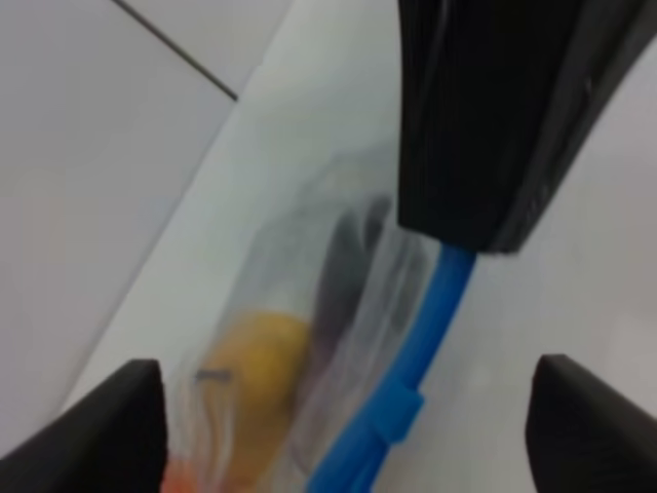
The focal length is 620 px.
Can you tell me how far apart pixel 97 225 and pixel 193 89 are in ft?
0.369

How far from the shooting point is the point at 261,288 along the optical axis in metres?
0.365

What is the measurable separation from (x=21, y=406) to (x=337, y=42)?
1.028 ft

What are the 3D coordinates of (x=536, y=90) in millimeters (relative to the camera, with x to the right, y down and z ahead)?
(29, -23, 92)

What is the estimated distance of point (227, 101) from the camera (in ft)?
1.479

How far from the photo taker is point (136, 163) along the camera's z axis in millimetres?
415

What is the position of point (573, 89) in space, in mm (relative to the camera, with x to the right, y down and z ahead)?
(35, -23, 92)

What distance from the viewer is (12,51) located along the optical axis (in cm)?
35.0

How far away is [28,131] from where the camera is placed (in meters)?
0.365

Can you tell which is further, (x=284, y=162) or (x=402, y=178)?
(x=284, y=162)

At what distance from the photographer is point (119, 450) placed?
100 millimetres

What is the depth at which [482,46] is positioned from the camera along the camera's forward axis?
9.3cm

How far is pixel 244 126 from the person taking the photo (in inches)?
17.33

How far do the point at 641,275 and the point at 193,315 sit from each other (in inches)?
10.30

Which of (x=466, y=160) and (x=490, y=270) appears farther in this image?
(x=490, y=270)

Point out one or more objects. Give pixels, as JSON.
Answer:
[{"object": "blue slider", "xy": [395, 416]}, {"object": "blue zipper strip", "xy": [436, 309]}, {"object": "bag", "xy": [309, 340]}]

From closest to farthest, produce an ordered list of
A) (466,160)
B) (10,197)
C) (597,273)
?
(466,160), (597,273), (10,197)

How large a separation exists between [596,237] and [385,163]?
126 mm
